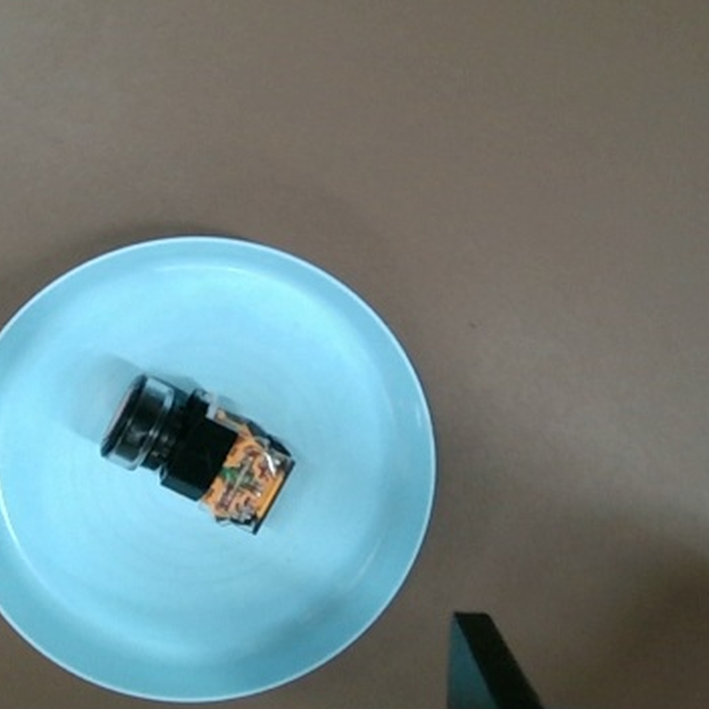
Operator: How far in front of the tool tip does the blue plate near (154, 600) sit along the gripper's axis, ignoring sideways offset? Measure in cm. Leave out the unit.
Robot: 15.6
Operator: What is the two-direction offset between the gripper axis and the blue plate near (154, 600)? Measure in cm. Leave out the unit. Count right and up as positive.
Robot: [-3.7, -5.3]
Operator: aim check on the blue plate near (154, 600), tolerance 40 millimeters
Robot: no
